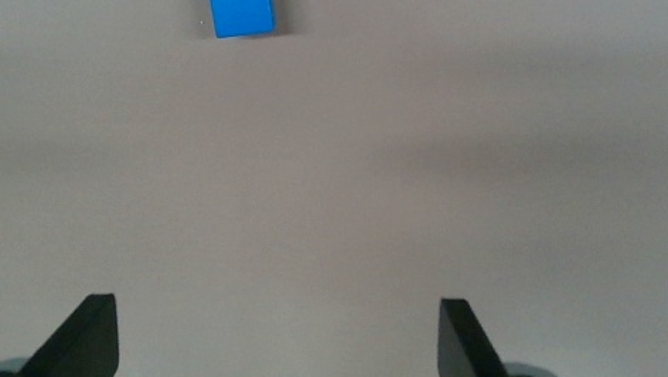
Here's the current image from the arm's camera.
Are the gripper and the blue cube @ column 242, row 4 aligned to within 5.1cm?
no
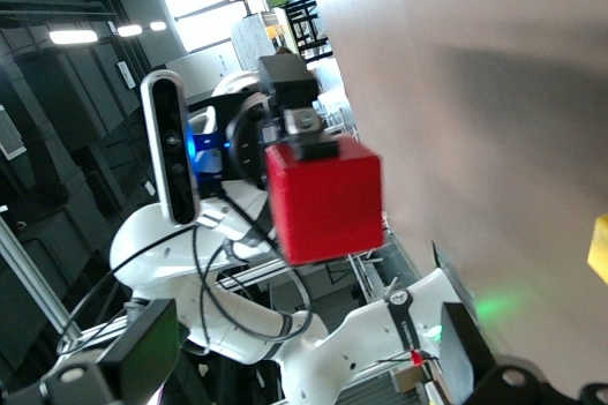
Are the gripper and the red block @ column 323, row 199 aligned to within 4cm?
yes
